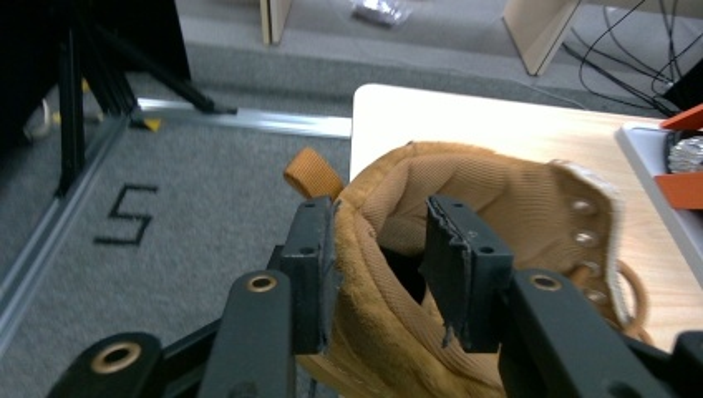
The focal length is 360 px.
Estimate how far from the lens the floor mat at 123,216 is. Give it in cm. It's about 95.5 cm away.
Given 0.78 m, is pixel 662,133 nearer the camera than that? Yep
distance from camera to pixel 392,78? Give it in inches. Roughly 58.6 in.
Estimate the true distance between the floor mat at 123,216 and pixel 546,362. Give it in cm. 110.3 cm
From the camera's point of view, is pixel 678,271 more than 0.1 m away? Yep
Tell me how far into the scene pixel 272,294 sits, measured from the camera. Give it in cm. Roughly 6.5 cm.
